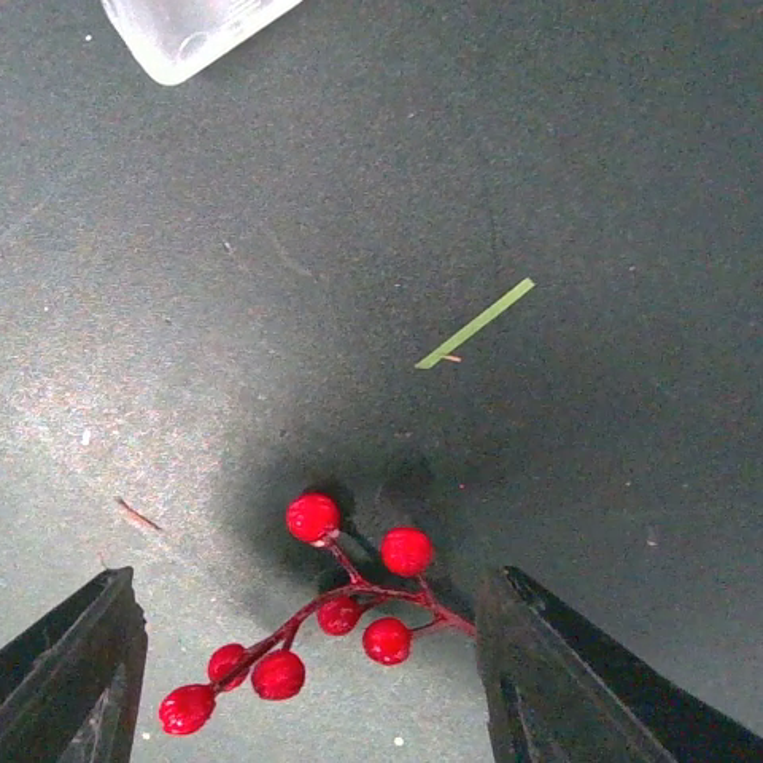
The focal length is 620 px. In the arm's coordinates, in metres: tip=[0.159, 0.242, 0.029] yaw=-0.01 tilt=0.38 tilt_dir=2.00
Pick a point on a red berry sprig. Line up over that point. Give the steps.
Red berry sprig: at (310, 517)
Where the gripper would land: (329, 549)
Error right in the image ≈ -0.003 m
Error up in the image ≈ 0.007 m
Image right, in the arm's axes = (cos(yaw), sin(yaw)) = (cos(-0.01), sin(-0.01)) = (1.000, -0.010)
Image up, in the arm's axes = (-sin(yaw), cos(yaw)) = (0.010, 1.000)
Move = error right · image right + error up · image up = -0.003 · (1.000, -0.010) + 0.007 · (0.010, 1.000) = (-0.003, 0.007) m
New position = tip + move = (0.159, 0.242) + (-0.003, 0.007) = (0.156, 0.249) m
Distance to move = √((-0.003)² + 0.007²) = 0.008 m
Lined up to begin with (within 0.02 m)? 0.008 < 0.02, so yes
